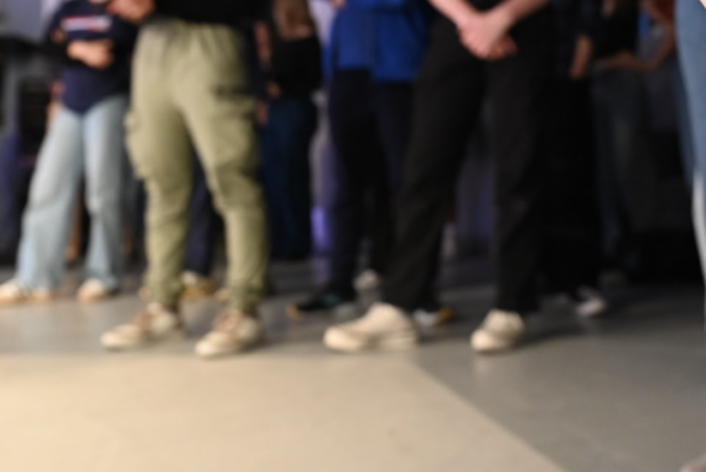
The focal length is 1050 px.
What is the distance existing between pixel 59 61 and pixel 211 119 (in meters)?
1.49

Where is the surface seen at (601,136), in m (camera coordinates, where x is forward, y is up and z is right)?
(4.02, 0.38, 0.96)

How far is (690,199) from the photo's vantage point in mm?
3711

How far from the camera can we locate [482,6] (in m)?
2.65

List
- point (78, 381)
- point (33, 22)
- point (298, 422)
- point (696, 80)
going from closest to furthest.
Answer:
point (696, 80), point (298, 422), point (78, 381), point (33, 22)

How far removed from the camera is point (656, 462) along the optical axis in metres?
1.78

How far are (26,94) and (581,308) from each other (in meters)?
3.65

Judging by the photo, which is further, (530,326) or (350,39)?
(350,39)

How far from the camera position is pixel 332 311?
3454 mm

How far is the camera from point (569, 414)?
2090 mm

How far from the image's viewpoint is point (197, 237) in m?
4.08

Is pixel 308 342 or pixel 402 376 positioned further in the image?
pixel 308 342

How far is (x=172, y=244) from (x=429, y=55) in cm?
89

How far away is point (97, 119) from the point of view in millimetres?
3948

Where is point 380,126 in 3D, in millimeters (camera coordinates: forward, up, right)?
(3644, 382, 96)

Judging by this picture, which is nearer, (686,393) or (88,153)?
(686,393)

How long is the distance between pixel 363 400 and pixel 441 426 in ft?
0.87

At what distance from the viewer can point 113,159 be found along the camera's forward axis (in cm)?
396

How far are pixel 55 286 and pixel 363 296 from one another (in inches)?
45.8

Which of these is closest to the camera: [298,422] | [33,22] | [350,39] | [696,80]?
[696,80]

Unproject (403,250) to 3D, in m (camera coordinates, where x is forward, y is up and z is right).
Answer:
(2.75, -0.04, 0.13)

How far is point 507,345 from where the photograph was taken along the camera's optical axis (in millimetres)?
2723

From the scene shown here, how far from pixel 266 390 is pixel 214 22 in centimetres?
101
